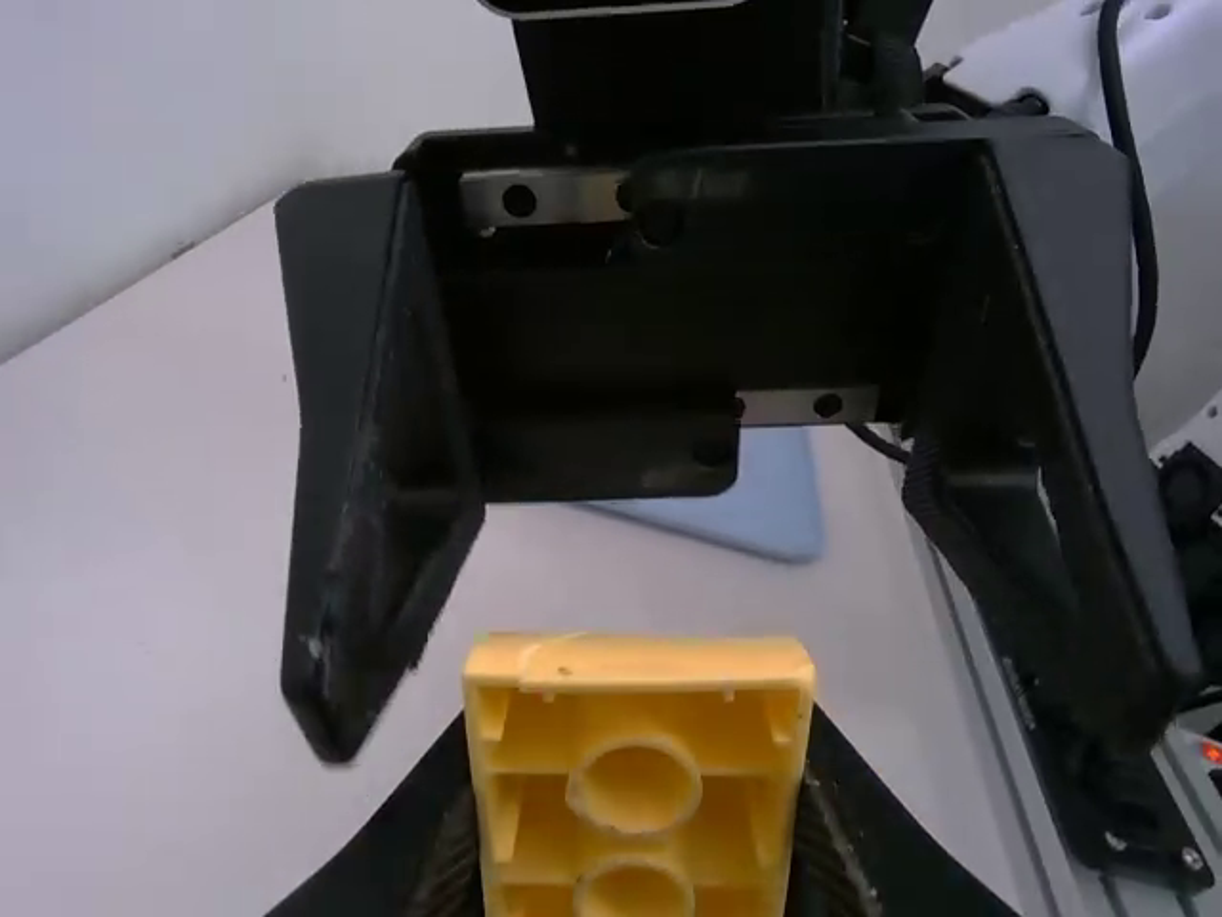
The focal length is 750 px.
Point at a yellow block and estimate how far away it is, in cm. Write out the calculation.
Location: (640, 661)
Edges: (472, 775), (802, 775)
Size in the image = 802 − 472 = 330 px
True size ≈ 3.2 cm
Depth = focal length × true size / size in the image = 750 × 3.2 / 330 = 7.3 cm
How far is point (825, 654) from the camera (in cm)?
48.5
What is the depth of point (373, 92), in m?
0.787
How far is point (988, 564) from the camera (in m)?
0.103
